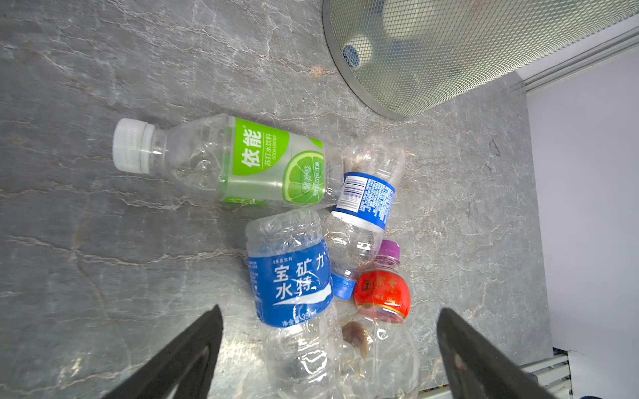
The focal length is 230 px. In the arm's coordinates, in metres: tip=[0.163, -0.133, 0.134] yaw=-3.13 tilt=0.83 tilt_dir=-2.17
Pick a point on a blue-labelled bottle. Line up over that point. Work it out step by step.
Blue-labelled bottle: at (293, 283)
Spot straight below the gripper: (262, 292)
Gap right in the picture ≈ 0.017 m
Gap up in the picture ≈ 0.005 m
Picture right, in the arm's axes = (cos(yaw), sin(yaw)) = (cos(-3.13), sin(-3.13)) = (-1.000, -0.012)
Picture up, in the arm's axes = (-sin(yaw), cos(yaw)) = (0.012, -1.000)
Move = gap right × picture right + gap up × picture up = 0.017 × (-1.000, -0.012) + 0.005 × (0.012, -1.000) = (-0.017, -0.005) m
New position = tip + move = (0.163, -0.133) + (-0.017, -0.005) = (0.146, -0.138) m
Distance to move = √((-0.017)² + (-0.005)²) = 0.018 m
Lined up before the move (within 0.02 m)? 0.018 < 0.02, so yes
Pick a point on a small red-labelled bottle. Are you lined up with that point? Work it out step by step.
Small red-labelled bottle: at (382, 294)
Spot straight below the gripper: (262, 292)
Gap right in the picture ≈ 0.121 m
Gap up in the picture ≈ -0.015 m
Picture right, in the arm's axes = (cos(yaw), sin(yaw)) = (cos(-3.13), sin(-3.13)) = (-1.000, -0.012)
Picture up, in the arm's axes = (-sin(yaw), cos(yaw)) = (0.012, -1.000)
Move = gap right × picture right + gap up × picture up = 0.121 × (-1.000, -0.012) + (-0.015) × (0.012, -1.000) = (-0.121, 0.014) m
New position = tip + move = (0.163, -0.133) + (-0.121, 0.014) = (0.042, -0.119) m
Distance to move = √((-0.121)² + 0.014²) = 0.122 m
Lined up (within 0.02 m)? 0.122 ≥ 0.02, so no
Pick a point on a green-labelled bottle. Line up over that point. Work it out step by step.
Green-labelled bottle: at (263, 162)
Spot straight below the gripper: (262, 292)
Gap right in the picture ≈ -0.007 m
Gap up in the picture ≈ 0.086 m
Picture right, in the arm's axes = (cos(yaw), sin(yaw)) = (cos(-3.13), sin(-3.13)) = (-1.000, -0.012)
Picture up, in the arm's axes = (-sin(yaw), cos(yaw)) = (0.012, -1.000)
Move = gap right × picture right + gap up × picture up = -0.007 × (-1.000, -0.012) + 0.086 × (0.012, -1.000) = (0.008, -0.086) m
New position = tip + move = (0.163, -0.133) + (0.008, -0.086) = (0.171, -0.219) m
Distance to move = √(0.008² + (-0.086)²) = 0.086 m
Lined up before the move (within 0.02 m)? 0.086 ≥ 0.02, so no
